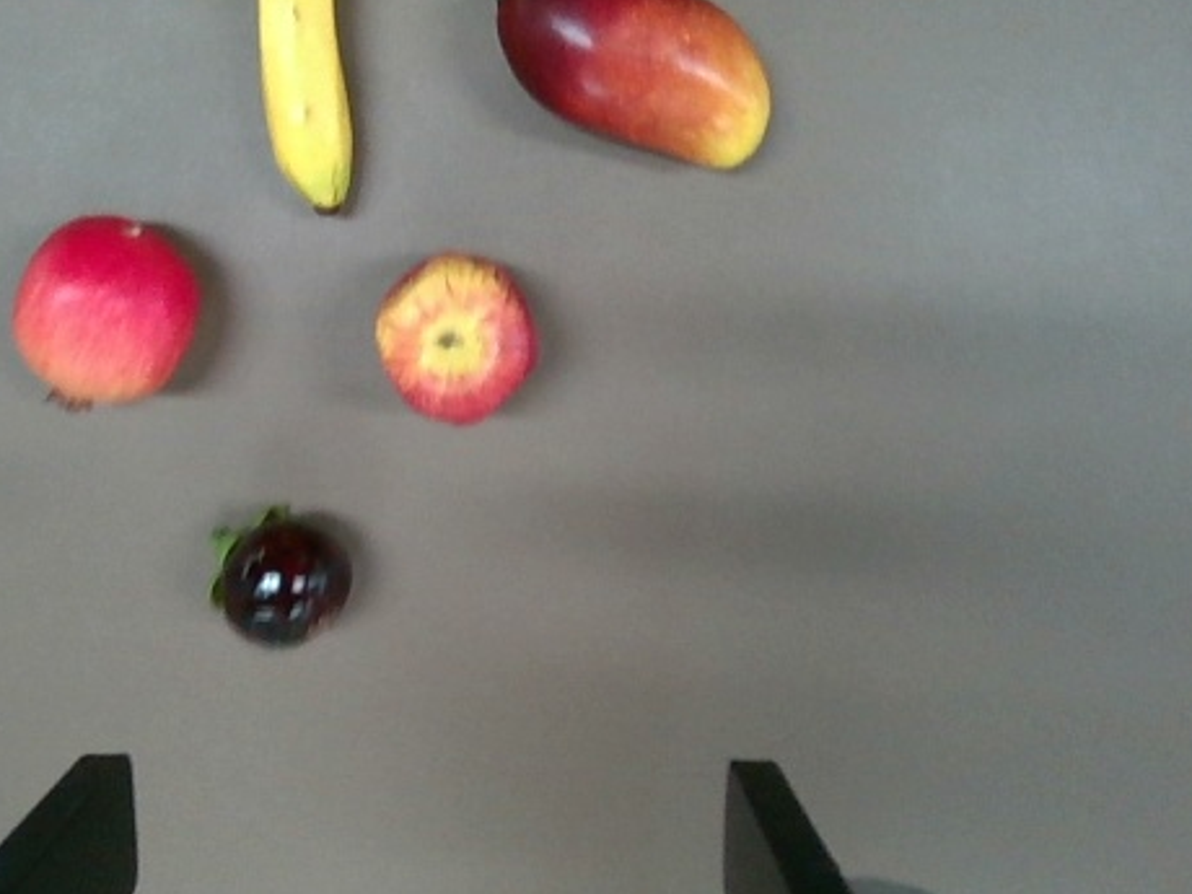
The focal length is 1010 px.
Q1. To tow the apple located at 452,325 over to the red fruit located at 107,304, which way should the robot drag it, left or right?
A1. Left

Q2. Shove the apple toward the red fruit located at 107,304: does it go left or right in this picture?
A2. Left

